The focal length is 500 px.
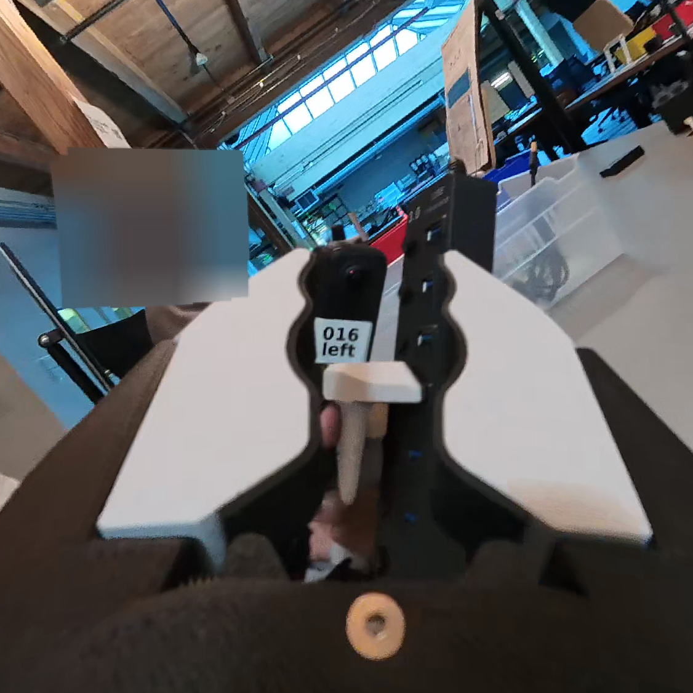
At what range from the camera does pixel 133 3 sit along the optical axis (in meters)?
3.847

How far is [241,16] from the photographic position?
14.929ft

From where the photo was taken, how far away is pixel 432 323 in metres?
0.190

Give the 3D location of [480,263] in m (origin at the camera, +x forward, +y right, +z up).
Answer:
(0.188, 0.054, 0.035)

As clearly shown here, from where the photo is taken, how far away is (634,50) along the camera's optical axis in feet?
7.607

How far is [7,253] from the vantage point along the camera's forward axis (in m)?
0.800

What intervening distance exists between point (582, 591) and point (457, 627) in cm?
1.8

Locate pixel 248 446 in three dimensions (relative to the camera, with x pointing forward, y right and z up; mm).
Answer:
(78, -14, -14)

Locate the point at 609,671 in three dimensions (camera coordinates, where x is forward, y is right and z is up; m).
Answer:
(0.051, 0.026, -0.030)

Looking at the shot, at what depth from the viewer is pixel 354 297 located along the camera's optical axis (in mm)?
321

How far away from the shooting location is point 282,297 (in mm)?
108

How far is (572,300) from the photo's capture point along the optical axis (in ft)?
1.407

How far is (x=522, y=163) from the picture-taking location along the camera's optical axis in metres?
0.882
